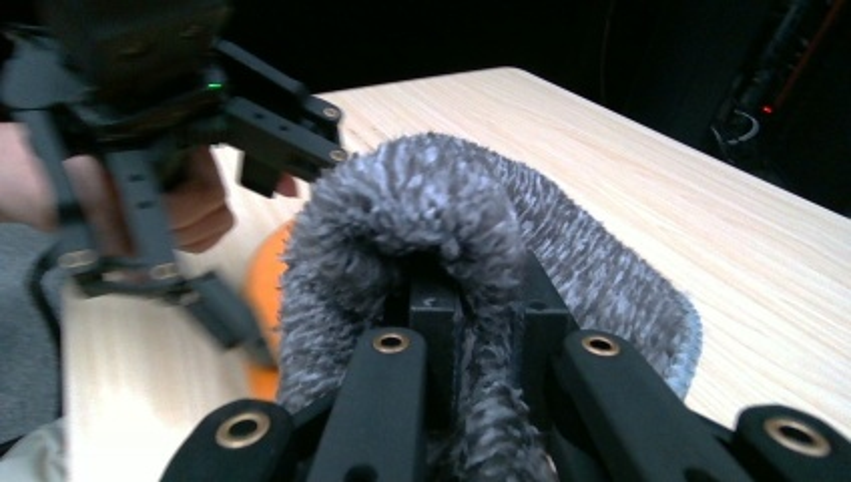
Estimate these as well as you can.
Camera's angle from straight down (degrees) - 51 degrees
